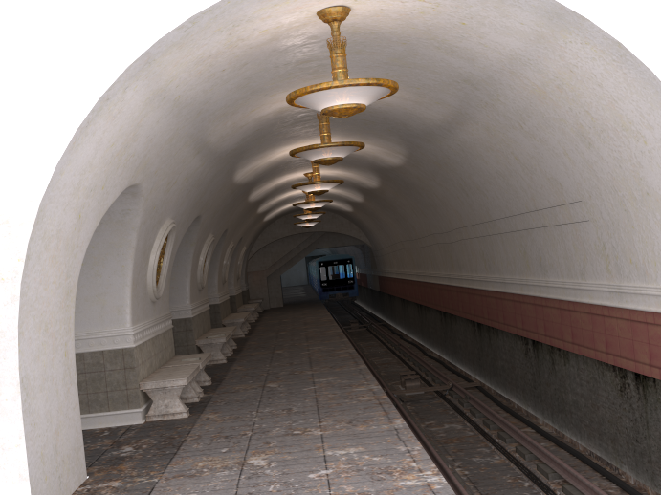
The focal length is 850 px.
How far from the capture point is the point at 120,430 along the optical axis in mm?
10236

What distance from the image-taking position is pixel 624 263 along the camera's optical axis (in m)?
8.97

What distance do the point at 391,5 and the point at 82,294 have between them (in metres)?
5.48

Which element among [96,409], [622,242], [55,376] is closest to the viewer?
[55,376]

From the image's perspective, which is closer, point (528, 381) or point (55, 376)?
point (55, 376)

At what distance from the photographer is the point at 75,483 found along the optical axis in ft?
24.4

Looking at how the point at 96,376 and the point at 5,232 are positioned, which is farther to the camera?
the point at 96,376

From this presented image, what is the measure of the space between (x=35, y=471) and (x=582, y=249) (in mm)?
6673

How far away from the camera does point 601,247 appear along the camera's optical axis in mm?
9531

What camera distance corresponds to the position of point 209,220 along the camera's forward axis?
1674cm

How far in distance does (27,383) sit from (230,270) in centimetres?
2216

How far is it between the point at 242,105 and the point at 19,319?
4.80m

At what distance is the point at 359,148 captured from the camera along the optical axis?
11.3 meters

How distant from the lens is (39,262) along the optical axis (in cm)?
666

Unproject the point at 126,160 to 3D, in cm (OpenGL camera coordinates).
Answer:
(-198, 85, -819)

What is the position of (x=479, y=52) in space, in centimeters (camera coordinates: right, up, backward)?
(144, 190, -833)

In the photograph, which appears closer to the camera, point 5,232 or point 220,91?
point 5,232

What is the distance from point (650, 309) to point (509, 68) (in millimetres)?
2731

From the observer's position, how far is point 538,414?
13.4 meters

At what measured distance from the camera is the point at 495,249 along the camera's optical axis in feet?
47.3

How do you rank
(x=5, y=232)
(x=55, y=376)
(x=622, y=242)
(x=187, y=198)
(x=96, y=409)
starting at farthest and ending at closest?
(x=187, y=198) > (x=96, y=409) > (x=622, y=242) > (x=5, y=232) > (x=55, y=376)

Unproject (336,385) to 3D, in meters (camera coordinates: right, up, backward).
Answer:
(0.08, -1.99, -12.18)

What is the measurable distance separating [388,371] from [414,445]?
45.0 ft
